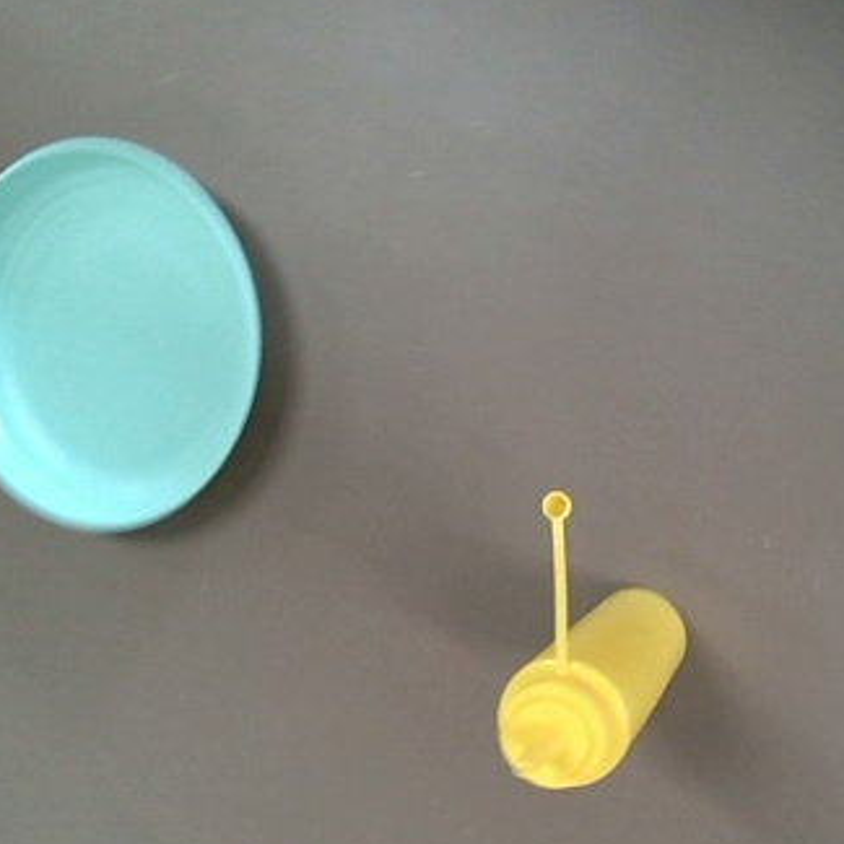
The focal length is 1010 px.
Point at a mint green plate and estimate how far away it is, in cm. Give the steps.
Pixel: (97, 302)
Endpoints: (99, 138), (99, 531)
Size in pixels = 531 - 138 = 393 px
True size ~ 20.1 cm
Depth = focal length * true size / size in pixels = 1010 * 20.1 / 393 = 51.7 cm
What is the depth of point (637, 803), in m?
0.496
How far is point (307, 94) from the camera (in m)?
0.494
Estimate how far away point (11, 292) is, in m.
0.553
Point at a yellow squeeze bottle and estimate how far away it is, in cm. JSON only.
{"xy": [575, 705], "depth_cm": 34.4}
